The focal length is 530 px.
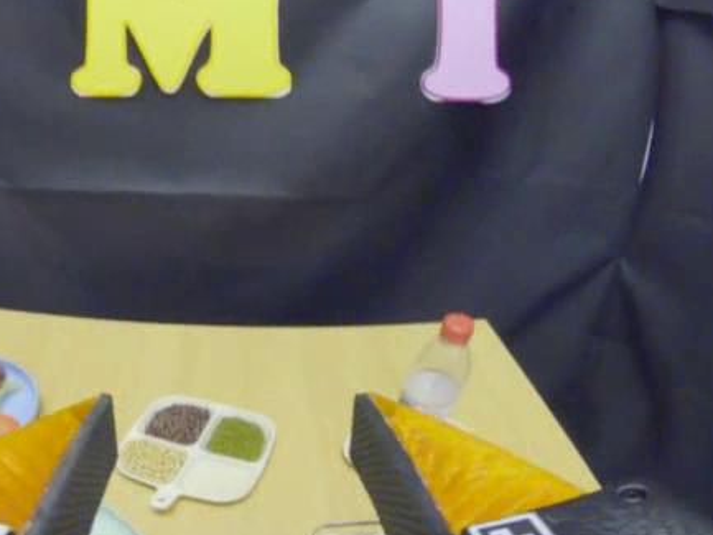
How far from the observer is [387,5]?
0.720 m

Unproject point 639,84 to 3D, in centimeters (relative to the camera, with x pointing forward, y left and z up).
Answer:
(84.0, -55.5, 35.2)

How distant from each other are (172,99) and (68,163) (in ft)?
0.681

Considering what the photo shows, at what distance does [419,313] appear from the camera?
103.0 cm

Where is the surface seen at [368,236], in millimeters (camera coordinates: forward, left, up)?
(919, -20, 61)

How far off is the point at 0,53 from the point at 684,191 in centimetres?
119.6

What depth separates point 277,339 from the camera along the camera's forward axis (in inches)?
31.41

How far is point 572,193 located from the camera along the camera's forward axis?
3.100ft

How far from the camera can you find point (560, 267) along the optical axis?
1.009 m

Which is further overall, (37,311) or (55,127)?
(37,311)

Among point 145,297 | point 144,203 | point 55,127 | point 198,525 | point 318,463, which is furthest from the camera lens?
point 145,297

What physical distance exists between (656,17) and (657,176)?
1.131ft

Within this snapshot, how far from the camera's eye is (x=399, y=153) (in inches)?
33.43

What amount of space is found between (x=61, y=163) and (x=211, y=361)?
1.392 feet

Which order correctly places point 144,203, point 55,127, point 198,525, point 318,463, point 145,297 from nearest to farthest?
point 198,525, point 318,463, point 55,127, point 144,203, point 145,297

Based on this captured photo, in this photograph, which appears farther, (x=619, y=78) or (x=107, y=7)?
(x=619, y=78)

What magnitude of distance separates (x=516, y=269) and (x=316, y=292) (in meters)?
0.387

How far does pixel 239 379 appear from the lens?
0.699 m

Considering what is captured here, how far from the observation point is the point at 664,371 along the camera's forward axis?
88.3 centimetres

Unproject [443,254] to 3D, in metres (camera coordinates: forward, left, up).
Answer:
(0.976, -0.162, 0.024)

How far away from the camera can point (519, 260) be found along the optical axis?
100.0 cm

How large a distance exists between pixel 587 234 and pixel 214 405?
2.519ft
